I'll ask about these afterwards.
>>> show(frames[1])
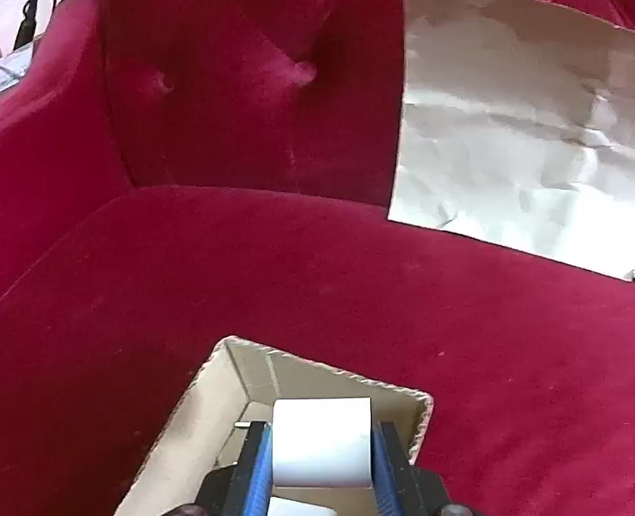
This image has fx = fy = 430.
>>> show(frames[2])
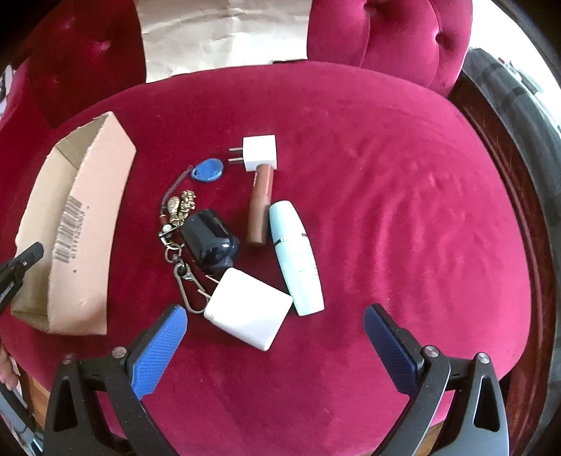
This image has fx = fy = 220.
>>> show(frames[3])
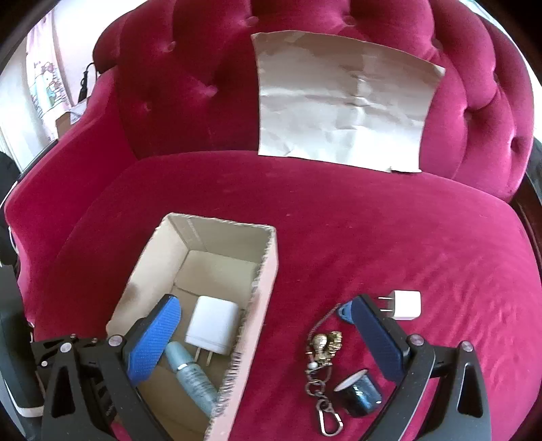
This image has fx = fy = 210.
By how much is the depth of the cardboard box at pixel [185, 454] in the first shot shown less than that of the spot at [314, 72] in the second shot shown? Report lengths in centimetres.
5.8
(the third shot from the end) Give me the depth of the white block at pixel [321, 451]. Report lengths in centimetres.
11.1
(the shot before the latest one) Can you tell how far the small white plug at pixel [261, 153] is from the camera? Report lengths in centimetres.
17.7
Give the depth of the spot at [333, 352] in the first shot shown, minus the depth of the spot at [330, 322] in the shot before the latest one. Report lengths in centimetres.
14.3
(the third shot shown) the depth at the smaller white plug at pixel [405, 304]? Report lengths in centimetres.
16.5
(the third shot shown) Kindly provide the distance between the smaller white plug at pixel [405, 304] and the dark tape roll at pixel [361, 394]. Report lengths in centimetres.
9.6
